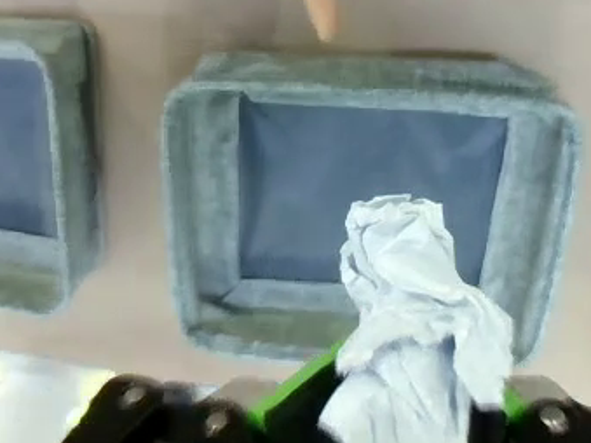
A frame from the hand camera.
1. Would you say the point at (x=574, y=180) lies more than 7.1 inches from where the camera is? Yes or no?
yes
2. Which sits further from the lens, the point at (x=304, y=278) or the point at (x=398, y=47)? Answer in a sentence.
Of the point at (x=398, y=47) and the point at (x=304, y=278), the one farther from the camera is the point at (x=304, y=278).
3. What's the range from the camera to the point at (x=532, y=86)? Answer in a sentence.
The camera is separated from the point at (x=532, y=86) by 16.2 inches.
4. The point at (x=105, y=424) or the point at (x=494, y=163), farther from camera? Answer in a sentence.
Looking at the point at (x=105, y=424) and the point at (x=494, y=163), the one further back is the point at (x=494, y=163).
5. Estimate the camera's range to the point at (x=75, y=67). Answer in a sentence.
The picture puts the point at (x=75, y=67) at a depth of 17.5 inches.
